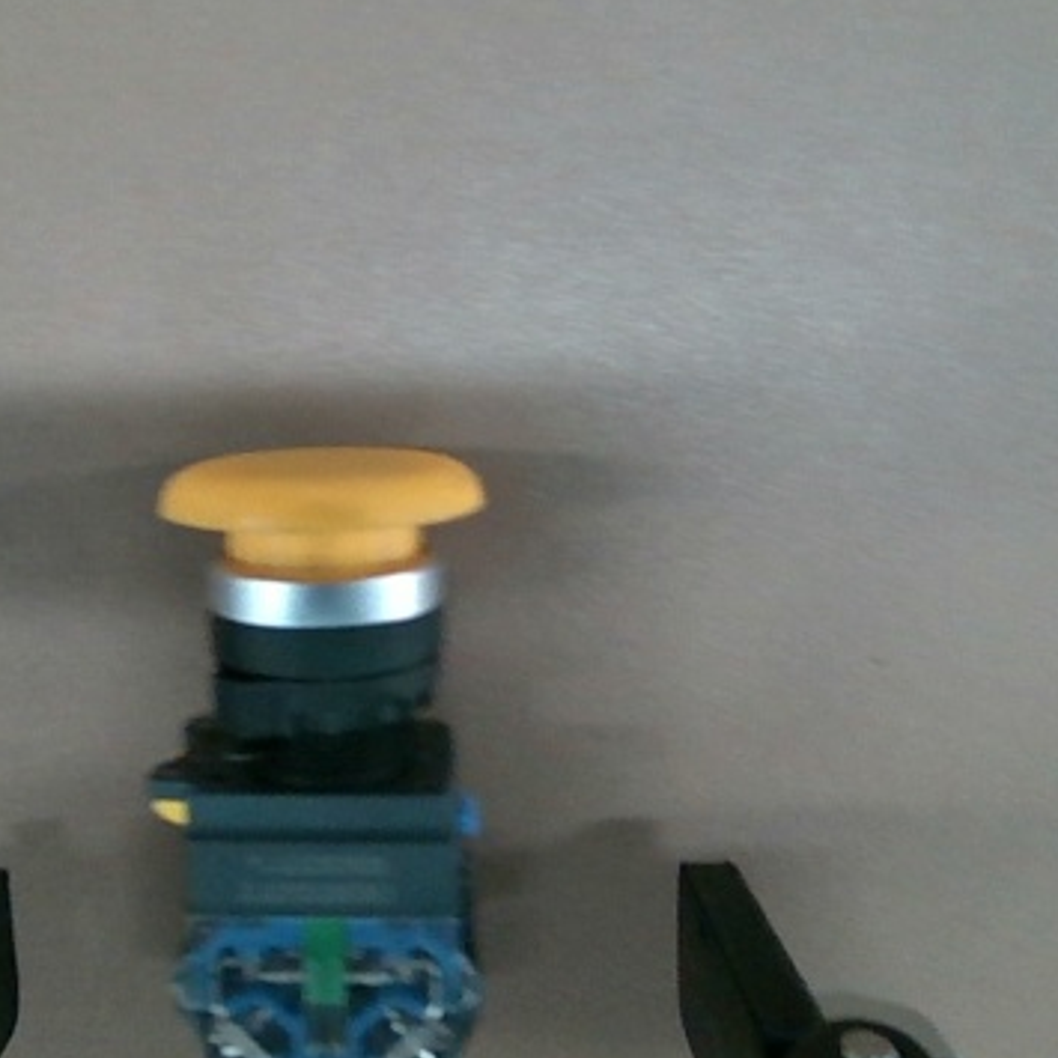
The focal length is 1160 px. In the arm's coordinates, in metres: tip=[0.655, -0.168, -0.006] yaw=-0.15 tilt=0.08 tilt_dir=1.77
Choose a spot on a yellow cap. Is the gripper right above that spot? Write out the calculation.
Yellow cap: pixel (338, 511)
Going straight down, the gripper lands at: (344, 889)
Offset right in the image ~ 0.003 m
Offset up in the image ~ 0.055 m
Image right, in the arm's axes = (cos(yaw), sin(yaw)) = (cos(-0.15), sin(-0.15)) = (0.989, -0.149)
Image up, in the arm's axes = (-sin(yaw), cos(yaw)) = (0.149, 0.989)
Move = offset right * image right + offset up * image up = 0.003 * (0.989, -0.149) + 0.055 * (0.149, 0.989) = (0.011, 0.054) m
Target = tip + move = (0.655, -0.168) + (0.011, 0.054) = (0.666, -0.114) m
Distance to move = sqrt(0.011**2 + 0.054**2) = 0.055 m
Lined up (within 0.02 m)? 0.055 >= 0.02, so no
